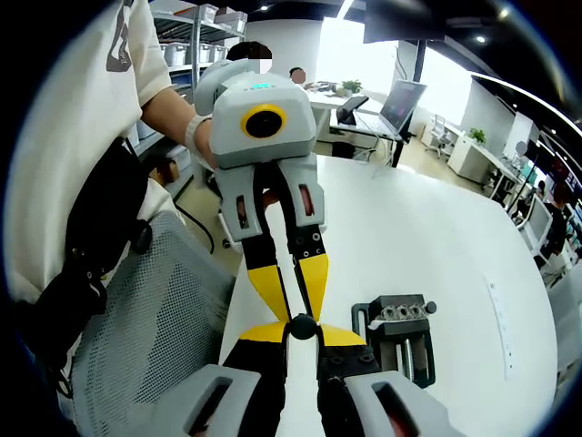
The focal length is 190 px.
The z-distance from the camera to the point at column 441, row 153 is 119.7 inches.
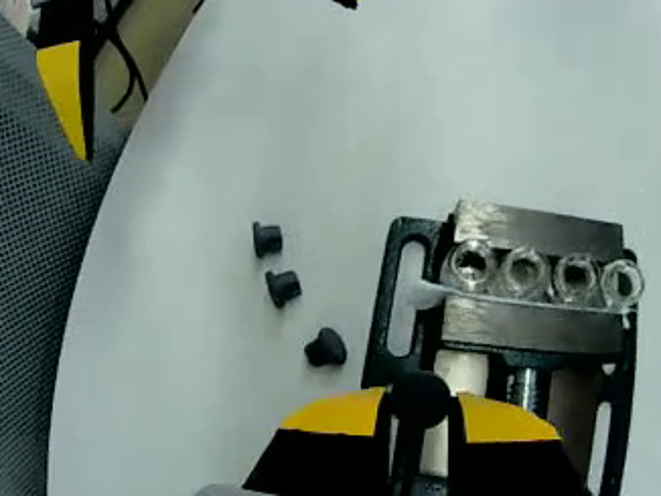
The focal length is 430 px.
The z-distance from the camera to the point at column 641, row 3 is 9.6 inches.
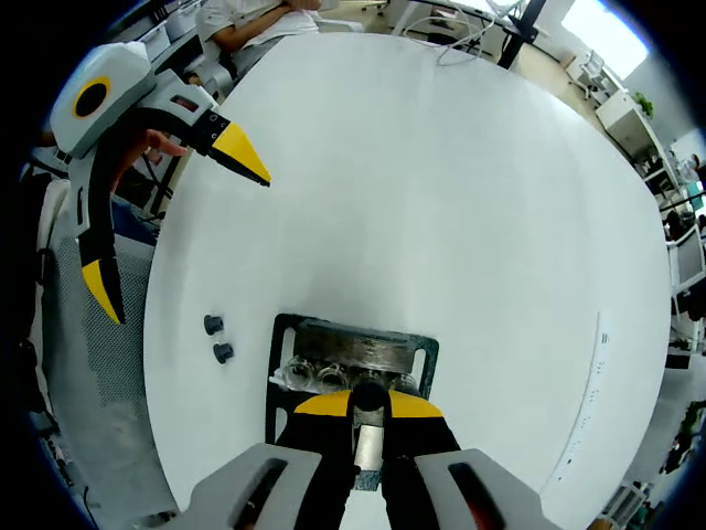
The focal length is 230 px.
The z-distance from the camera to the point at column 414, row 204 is 7.9 inches.
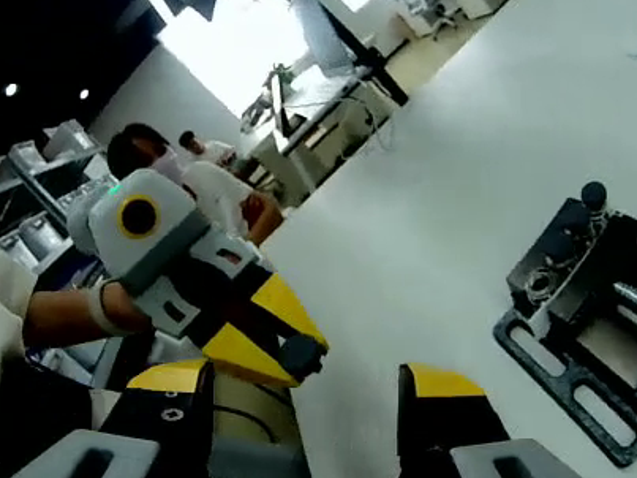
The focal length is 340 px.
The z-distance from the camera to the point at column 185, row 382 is 3.5 inches.
